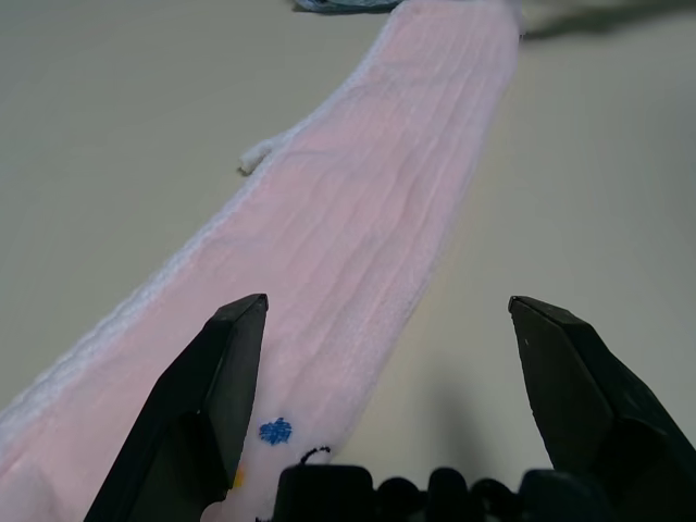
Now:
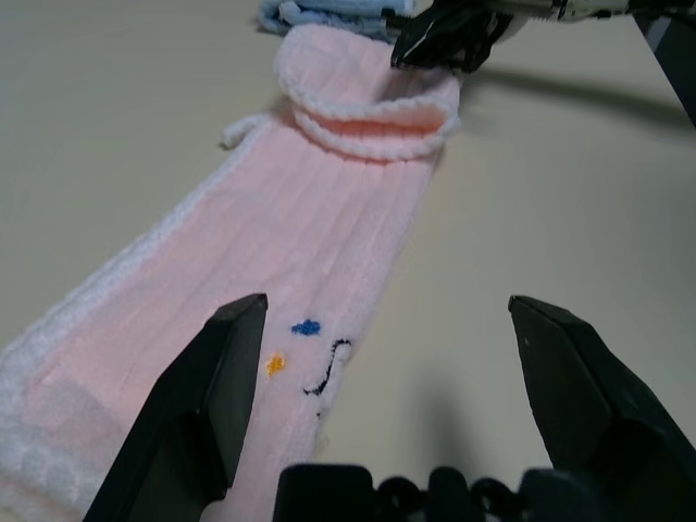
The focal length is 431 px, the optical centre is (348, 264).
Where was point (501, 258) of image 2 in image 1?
[556, 214]
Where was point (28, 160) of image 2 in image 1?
[109, 148]
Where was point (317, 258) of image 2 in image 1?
[377, 221]
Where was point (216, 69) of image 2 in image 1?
[265, 48]
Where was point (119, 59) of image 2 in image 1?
[174, 47]
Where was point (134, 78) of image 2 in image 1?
[190, 65]
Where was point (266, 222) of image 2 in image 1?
[328, 191]
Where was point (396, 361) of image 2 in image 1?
[457, 312]
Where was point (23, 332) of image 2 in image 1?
[127, 296]
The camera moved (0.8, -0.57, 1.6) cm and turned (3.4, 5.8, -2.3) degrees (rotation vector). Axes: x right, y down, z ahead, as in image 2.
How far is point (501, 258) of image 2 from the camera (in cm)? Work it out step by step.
Match in image 1: (556, 214)
Lens distortion: small
With the camera's turn undone = (556, 214) rotated by (-3.4, -5.8, 2.3) degrees = (505, 248)
Parallax in y = 248 - 258 = -10 px
Pixels from centre = 248 - 264 = -16 px
Depth = (focal length * move down - pixels from centre * move ahead) / parallax = (431 * (-0.57) - (-16) * 1.6) / (-10) = (-245.67 - (-25.6)) / (-10) = -220.07 / (-10) = 22.0 cm
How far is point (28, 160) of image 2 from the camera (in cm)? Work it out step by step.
Match in image 1: (109, 148)
Lens distortion: small
With the camera's turn undone = (109, 148) rotated by (-3.4, -5.8, 2.3) degrees = (57, 158)
Parallax in x = 57 - 28 = 29 px
Pixels from centre = 57 - 348 = -291 px
Depth = (focal length * move right - pixels from centre * move ahead) / parallax = (431 * 0.8 - (-291) * 1.6) / 29 = (344.8 - (-465.6)) / 29 = 810.4 / 29 = 27.9 cm
